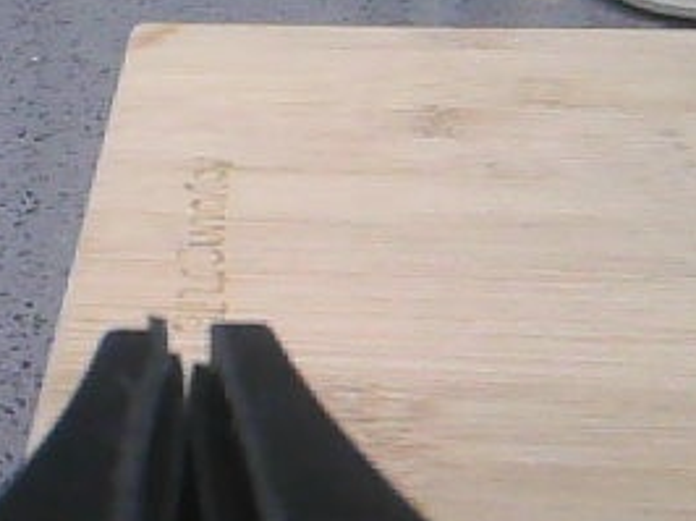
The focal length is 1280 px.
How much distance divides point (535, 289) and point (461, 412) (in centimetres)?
4.1

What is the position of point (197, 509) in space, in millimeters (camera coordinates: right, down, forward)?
(-13, 21, 111)

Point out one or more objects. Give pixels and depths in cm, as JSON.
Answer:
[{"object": "wooden cutting board", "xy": [576, 328], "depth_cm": 24.6}]

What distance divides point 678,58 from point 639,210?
0.09 m

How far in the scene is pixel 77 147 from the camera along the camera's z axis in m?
0.33

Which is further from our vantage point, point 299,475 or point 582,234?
point 582,234

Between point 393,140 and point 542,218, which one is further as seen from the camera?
point 393,140

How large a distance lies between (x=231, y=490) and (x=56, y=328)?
17.0 centimetres

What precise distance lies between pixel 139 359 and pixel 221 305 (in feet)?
0.44

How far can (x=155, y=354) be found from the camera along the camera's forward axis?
11.3 centimetres

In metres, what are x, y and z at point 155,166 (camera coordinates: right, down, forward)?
(-0.043, -0.021, 0.287)

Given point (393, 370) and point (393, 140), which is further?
point (393, 140)

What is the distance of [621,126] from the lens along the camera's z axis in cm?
32.0

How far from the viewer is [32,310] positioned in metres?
0.27

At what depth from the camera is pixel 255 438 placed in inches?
3.81

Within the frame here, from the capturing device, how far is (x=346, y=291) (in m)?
0.25

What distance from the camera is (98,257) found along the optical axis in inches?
10.04

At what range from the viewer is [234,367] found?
0.11 meters
